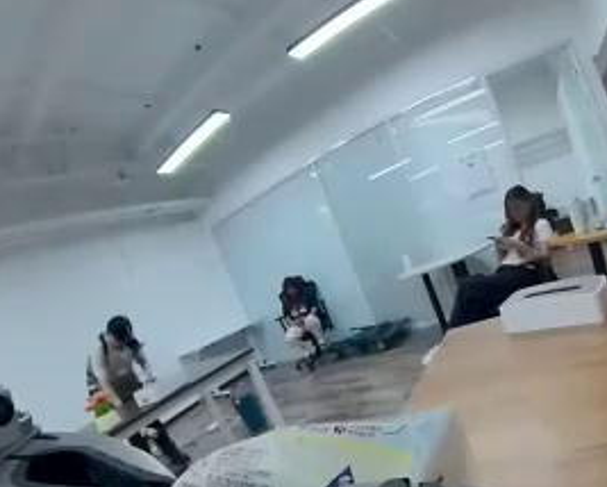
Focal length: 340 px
- How long would a straight line from the surface at <451, 174> to the surface at <192, 431> be?
(A) 12.8 feet (B) 8.0 feet (C) 5.1 feet (D) 3.2 feet
- (A) 12.8 feet
- How long would a straight line from the surface at <126, 176> to the surface at <205, 180> be?
(A) 1.9 feet (B) 5.4 feet (C) 3.8 feet (D) 2.7 feet
- (C) 3.8 feet
- How long would a straight line from the surface at <153, 365> to the surface at <346, 7> be?
(A) 27.3 feet (B) 7.3 feet (C) 52.9 feet (D) 14.1 feet
- (D) 14.1 feet
- Estimate the distance between the camera and the surface at <153, 365>.
(A) 7.5 feet (B) 14.0 feet (C) 4.0 feet
- (B) 14.0 feet
- Compute the depth of the surface at <126, 176> in camera coordinates.
(A) 25.4 feet (B) 14.5 feet (C) 8.3 feet (D) 44.4 feet
- (B) 14.5 feet
